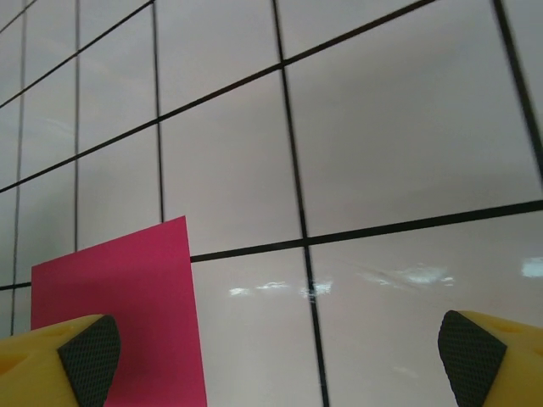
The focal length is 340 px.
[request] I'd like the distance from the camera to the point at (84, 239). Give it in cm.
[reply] 26.2 centimetres
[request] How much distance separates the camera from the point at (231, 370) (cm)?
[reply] 18.1 centimetres
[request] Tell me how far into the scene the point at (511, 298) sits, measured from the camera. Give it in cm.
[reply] 12.4 centimetres
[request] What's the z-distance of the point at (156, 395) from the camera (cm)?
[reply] 20.6 centimetres
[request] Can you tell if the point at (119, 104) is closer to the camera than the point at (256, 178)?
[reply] no
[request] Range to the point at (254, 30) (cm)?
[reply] 20.1 centimetres
